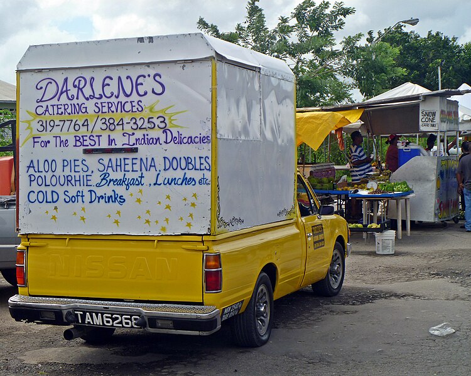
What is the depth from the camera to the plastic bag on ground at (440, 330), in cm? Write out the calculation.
Edges: (429, 333), (450, 325)
True size across the line of sight ≈ 23.3 cm
Size in the image = √((450 - 429)² + (333 - 325)²) = 22 px
Focal length ≈ 700 px
Distance = focal length · true size / size in the image = 700 · 23.3 / 22 = 741.4 cm
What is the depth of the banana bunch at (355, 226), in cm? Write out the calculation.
Edges: (348, 226), (363, 226)
True size across the line of sight ≈ 29.8 cm
Size in the image = 363 - 348 = 15 px
Distance = focal length · true size / size in the image = 700 · 29.8 / 15 = 1390.7 cm
